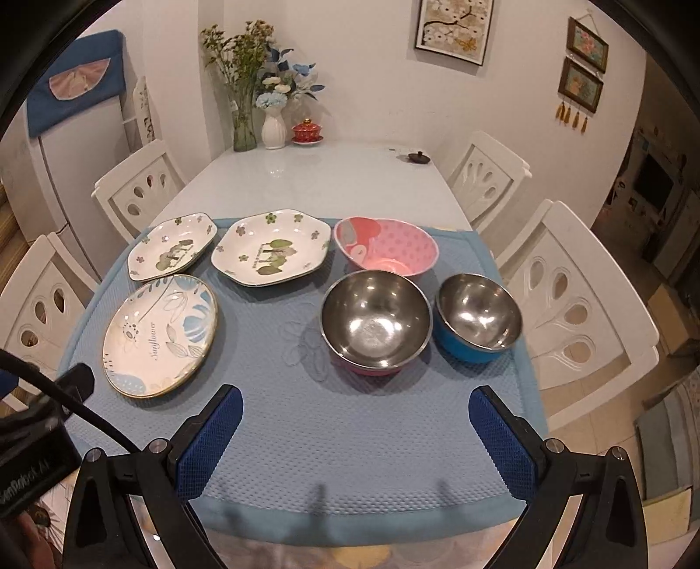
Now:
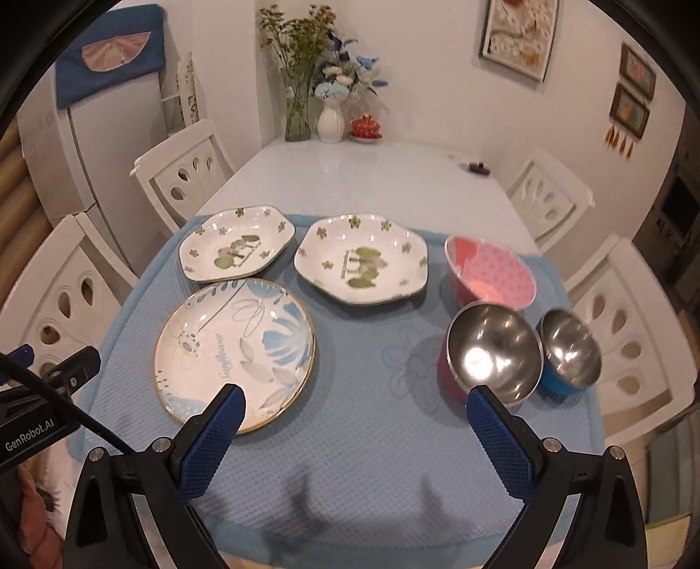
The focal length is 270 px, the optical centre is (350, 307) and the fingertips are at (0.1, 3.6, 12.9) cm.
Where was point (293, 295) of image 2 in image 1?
[207, 285]
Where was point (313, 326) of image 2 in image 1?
[217, 308]
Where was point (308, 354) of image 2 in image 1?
[211, 331]
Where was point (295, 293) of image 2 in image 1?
[213, 283]
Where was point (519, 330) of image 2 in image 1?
[406, 294]
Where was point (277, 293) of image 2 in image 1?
[196, 284]
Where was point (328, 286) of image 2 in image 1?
[237, 275]
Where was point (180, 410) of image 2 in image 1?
[118, 382]
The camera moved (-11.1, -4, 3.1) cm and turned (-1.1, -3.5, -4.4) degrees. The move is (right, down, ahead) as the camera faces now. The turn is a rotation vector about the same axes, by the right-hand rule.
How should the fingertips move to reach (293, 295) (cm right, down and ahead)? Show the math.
Same point in image 1: (207, 285)
Lens distortion: too large to triangulate
Estimated depth ≈ 32.4 cm
Right of the camera ≈ -7.0 cm
Down from the camera ≈ -1.5 cm
From the fingertips = (right, down, depth) − fingertips = (-7.0, -1.5, 32.4) − (0.1, 3.6, 12.9) = (-7.1, -5.1, 19.5) cm
Is that point where the fingertips would close? no
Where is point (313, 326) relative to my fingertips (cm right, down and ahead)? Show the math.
Same point in image 1: (217, 308)
Lens distortion: too large to triangulate
Estimated depth ≈ 30.1 cm
Right of the camera = (x − centre x) × depth ÷ focal length = (313 − 350) × 30.1 ÷ 270 = -4.1 cm
Down from the camera = (y − centre y) × depth ÷ focal length = (326 − 307) × 30.1 ÷ 270 = 2.1 cm
From the fingertips = (right, down, depth) − fingertips = (-4.1, 2.1, 30.1) − (0.1, 3.6, 12.9) = (-4.2, -1.5, 17.2) cm
Is that point where the fingertips would close? no
